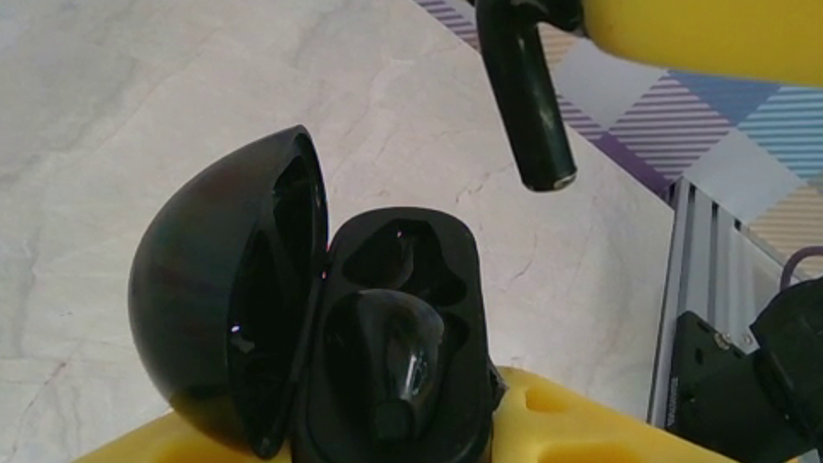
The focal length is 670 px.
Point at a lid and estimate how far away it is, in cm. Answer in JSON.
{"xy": [222, 284], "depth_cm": 6.2}
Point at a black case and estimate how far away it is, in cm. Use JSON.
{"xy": [398, 429], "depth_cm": 6.1}
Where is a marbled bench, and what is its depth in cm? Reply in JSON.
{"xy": [26, 2], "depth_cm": 39.9}
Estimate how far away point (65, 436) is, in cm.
25.8
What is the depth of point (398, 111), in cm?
52.0
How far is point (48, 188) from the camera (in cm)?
32.5
